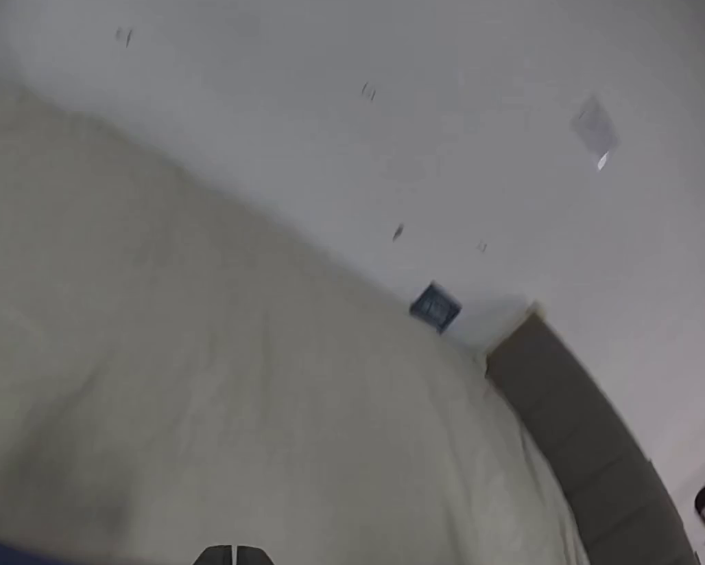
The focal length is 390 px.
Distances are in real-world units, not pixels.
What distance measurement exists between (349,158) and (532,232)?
27.49 inches

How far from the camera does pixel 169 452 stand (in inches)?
10.59

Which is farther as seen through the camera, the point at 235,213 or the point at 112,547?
the point at 235,213

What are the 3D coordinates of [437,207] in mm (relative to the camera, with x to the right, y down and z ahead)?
(272, -240, 1240)

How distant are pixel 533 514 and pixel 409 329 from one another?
57.3cm

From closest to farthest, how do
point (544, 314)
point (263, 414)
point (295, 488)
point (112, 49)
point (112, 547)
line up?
point (112, 547) → point (295, 488) → point (263, 414) → point (112, 49) → point (544, 314)

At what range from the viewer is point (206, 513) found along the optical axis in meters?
0.249

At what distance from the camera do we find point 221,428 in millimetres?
333

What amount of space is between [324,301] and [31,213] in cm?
55.0

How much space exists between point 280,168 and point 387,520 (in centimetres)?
94.3

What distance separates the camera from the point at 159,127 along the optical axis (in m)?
0.955

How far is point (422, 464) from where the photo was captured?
22.01 inches

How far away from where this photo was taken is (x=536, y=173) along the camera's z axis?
124.4 centimetres

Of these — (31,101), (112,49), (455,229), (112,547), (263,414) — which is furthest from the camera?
(455,229)

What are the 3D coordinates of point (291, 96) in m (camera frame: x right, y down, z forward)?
(-0.134, -0.515, 1.009)

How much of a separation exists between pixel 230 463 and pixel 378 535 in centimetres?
19.7

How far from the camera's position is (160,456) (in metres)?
0.260

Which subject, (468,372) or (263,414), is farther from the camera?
(468,372)

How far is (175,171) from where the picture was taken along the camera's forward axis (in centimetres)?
85.9

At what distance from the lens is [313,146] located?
108.3 centimetres

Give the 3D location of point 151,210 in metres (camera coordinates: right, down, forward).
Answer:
(-0.328, -0.136, 0.598)

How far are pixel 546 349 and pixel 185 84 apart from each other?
1.345 metres

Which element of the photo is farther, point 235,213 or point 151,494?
point 235,213
